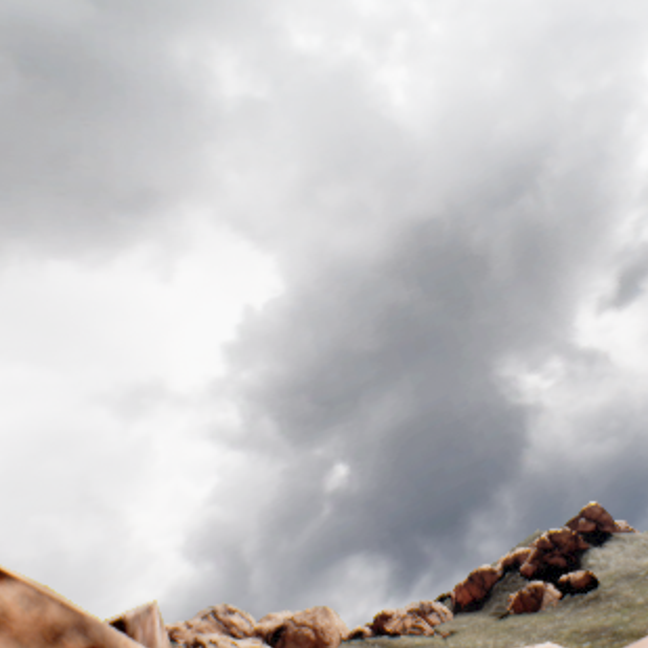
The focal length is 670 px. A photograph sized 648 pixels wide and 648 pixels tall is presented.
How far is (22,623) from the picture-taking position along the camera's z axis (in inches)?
301

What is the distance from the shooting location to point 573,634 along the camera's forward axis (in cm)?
7686

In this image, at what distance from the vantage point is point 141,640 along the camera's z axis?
13.0 m

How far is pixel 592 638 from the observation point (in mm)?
73399

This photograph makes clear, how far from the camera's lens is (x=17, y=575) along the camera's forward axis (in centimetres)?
820

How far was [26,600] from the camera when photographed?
7.87 metres
